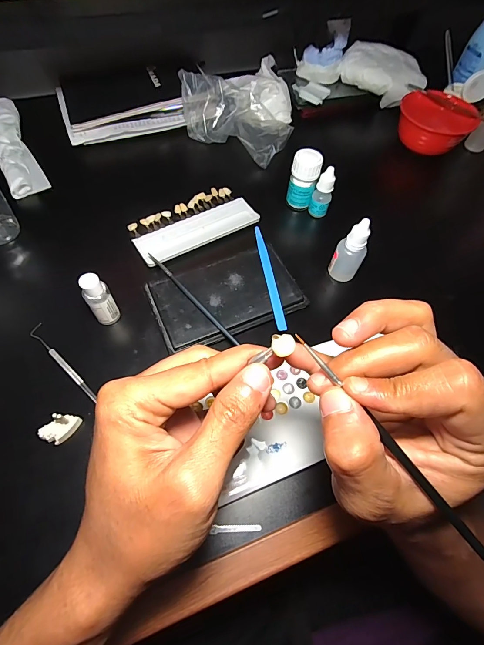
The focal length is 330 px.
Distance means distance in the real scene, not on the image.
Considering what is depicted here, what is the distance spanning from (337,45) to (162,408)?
1.972 ft

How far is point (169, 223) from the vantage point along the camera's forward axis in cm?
40.1

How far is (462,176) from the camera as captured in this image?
0.54 m

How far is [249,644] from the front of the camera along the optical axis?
37.5 centimetres

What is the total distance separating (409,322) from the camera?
15.9 centimetres

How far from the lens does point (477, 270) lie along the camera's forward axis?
23.79 inches

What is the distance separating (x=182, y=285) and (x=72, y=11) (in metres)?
0.47

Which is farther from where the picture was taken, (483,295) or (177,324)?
(483,295)

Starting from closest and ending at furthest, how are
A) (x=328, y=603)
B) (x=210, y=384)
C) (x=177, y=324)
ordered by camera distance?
(x=210, y=384)
(x=177, y=324)
(x=328, y=603)

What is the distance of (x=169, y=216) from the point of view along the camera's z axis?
0.41 meters

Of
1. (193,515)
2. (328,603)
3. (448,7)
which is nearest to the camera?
(193,515)

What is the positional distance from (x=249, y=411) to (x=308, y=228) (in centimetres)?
34.5

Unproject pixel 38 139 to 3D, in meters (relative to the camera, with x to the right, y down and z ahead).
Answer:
(-0.288, -0.258, 0.461)

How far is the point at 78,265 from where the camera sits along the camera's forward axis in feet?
1.67

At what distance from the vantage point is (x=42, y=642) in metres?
0.14

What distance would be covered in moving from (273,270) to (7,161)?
373 mm

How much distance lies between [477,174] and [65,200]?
2.146 feet

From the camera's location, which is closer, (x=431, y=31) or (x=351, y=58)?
(x=351, y=58)

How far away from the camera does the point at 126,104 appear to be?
0.58 metres

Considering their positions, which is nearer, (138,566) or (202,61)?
(138,566)

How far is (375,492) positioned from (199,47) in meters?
0.69

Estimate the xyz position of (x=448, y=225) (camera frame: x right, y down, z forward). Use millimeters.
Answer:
(373, -176, 590)

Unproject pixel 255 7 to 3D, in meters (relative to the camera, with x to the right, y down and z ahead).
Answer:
(0.022, -0.504, 0.523)
